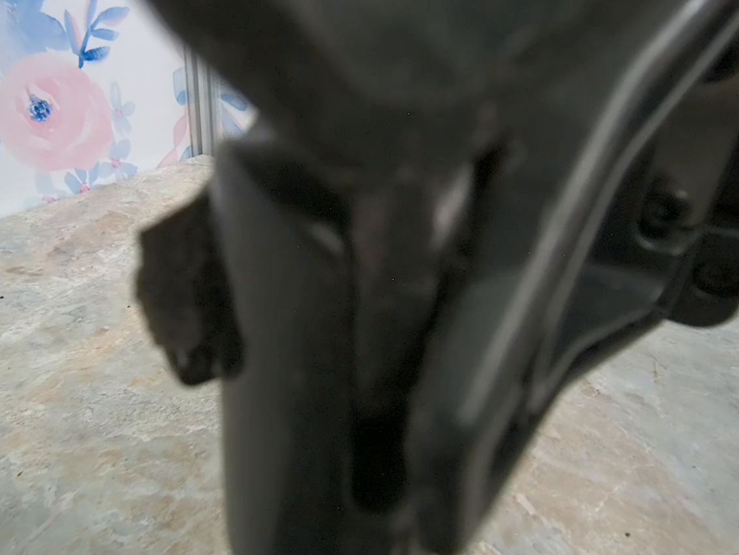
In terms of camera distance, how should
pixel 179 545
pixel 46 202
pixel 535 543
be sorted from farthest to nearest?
pixel 46 202 → pixel 535 543 → pixel 179 545

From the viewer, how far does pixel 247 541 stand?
2.34 inches

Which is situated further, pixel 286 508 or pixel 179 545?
pixel 179 545

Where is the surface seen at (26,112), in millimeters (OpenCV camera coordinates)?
(-381, -171, 450)

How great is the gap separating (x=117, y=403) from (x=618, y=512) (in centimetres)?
26.5

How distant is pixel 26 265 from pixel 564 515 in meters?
0.42

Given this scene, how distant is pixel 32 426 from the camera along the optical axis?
218 millimetres

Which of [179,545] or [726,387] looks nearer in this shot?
[179,545]

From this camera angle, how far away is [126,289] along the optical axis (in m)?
0.33

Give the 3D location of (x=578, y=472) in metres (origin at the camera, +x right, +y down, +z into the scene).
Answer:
(0.108, 0.095, 0.244)

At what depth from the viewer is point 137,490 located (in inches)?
7.77

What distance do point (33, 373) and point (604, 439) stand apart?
33.7 centimetres

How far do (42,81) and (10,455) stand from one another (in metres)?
0.43

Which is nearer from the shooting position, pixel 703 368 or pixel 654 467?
pixel 654 467

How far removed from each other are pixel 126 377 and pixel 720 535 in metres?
0.32

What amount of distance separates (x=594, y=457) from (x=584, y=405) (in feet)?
0.13

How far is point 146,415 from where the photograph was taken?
23.4 centimetres

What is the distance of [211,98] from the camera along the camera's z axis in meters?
0.69

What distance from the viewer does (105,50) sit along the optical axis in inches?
20.58

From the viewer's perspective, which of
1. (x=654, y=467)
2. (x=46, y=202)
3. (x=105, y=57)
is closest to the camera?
(x=654, y=467)

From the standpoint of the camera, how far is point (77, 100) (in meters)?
0.50

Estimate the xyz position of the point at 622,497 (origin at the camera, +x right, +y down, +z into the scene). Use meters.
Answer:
(0.125, 0.102, 0.234)

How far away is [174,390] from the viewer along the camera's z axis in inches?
9.90
